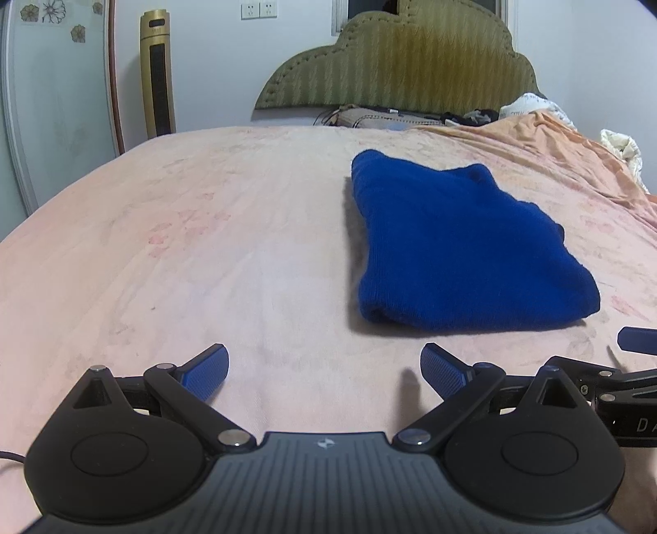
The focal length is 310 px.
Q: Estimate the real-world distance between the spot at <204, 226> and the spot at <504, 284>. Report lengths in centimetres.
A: 27.3 cm
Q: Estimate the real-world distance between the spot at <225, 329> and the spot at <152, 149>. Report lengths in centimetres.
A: 63.1 cm
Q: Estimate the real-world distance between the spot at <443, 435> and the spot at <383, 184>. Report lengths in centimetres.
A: 24.4 cm
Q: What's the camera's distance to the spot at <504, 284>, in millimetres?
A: 198 mm
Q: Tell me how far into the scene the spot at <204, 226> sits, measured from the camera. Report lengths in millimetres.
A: 290 mm
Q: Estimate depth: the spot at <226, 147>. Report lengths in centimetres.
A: 56.3 cm
